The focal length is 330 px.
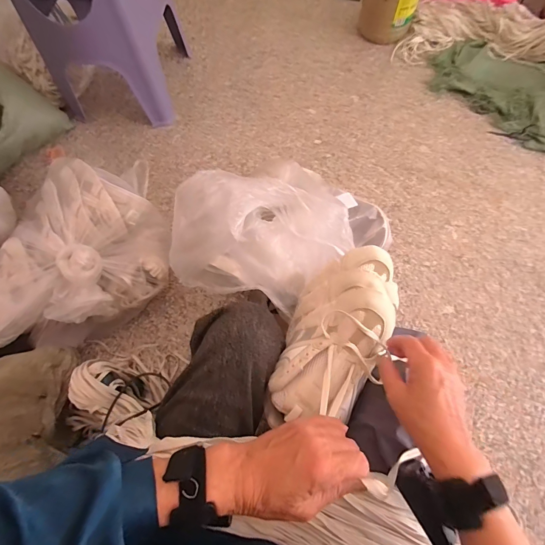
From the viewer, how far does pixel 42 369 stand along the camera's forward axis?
2.152 ft

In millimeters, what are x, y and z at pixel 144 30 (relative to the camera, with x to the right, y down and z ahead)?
(-353, -667, 913)

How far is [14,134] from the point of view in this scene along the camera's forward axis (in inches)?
35.69

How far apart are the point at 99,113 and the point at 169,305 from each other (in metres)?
0.748

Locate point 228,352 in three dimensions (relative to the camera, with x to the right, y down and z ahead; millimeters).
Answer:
(-54, 97, 405)

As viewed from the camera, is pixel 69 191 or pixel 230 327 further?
pixel 69 191

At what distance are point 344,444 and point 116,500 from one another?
0.641 ft

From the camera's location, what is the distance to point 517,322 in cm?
90.2

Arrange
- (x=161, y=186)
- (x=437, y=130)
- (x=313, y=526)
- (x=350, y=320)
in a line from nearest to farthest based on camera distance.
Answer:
(x=313, y=526)
(x=350, y=320)
(x=161, y=186)
(x=437, y=130)

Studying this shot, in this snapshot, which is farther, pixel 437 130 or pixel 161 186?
pixel 437 130

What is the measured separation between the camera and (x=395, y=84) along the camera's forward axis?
1192 mm

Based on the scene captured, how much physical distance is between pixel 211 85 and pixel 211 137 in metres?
0.244

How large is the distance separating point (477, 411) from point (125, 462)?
837 millimetres

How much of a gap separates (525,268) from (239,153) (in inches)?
36.55

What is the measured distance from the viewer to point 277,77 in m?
1.199

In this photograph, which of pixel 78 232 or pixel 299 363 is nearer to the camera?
pixel 299 363

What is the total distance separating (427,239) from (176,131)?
0.872 meters

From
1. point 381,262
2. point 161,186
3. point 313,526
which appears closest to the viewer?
point 313,526

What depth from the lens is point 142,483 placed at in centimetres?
27.4

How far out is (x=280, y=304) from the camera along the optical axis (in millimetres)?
546

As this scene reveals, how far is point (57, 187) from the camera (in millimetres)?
735

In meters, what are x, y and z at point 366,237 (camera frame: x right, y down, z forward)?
(0.248, -0.092, 0.871)

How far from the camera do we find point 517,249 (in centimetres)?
98.1
